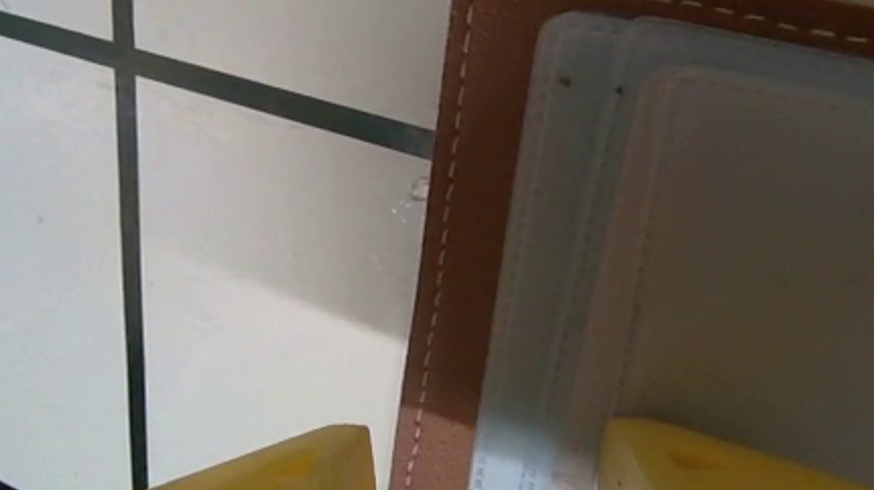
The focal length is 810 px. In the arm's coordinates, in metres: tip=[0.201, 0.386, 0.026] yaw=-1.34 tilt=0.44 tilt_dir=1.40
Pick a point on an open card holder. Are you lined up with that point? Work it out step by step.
Open card holder: pixel (458, 285)
Where the gripper would land: (506, 440)
Error right in the picture ≈ -0.007 m
Error up in the picture ≈ 0.019 m
Picture right, in the arm's axes = (cos(yaw), sin(yaw)) = (cos(-1.34), sin(-1.34)) = (0.229, -0.973)
Picture up, in the arm's axes = (-sin(yaw), cos(yaw)) = (0.973, 0.229)
Move = error right · picture right + error up · picture up = -0.007 · (0.229, -0.973) + 0.019 · (0.973, 0.229) = (0.017, 0.011) m
Target = tip + move = (0.201, 0.386) + (0.017, 0.011) = (0.218, 0.397) m
Distance to move = √(0.017² + 0.011²) = 0.02025 m
Lined up (within 0.02 m)? 0.02025 ≥ 0.02, so no
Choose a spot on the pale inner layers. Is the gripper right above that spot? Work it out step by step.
Pale inner layers: pixel (840, 285)
Where the gripper would land: (506, 440)
Error right in the picture ≈ 0.034 m
Error up in the picture ≈ 0.027 m
Picture right, in the arm's axes = (cos(yaw), sin(yaw)) = (cos(-1.34), sin(-1.34)) = (0.229, -0.973)
Picture up, in the arm's axes = (-sin(yaw), cos(yaw)) = (0.973, 0.229)
Move = error right · picture right + error up · picture up = 0.034 · (0.229, -0.973) + 0.027 · (0.973, 0.229) = (0.034, -0.027) m
Target = tip + move = (0.201, 0.386) + (0.034, -0.027) = (0.235, 0.359) m
Distance to move = √(0.034² + (-0.027)²) = 0.043 m
Lined up (within 0.02 m)? 0.043 ≥ 0.02, so no
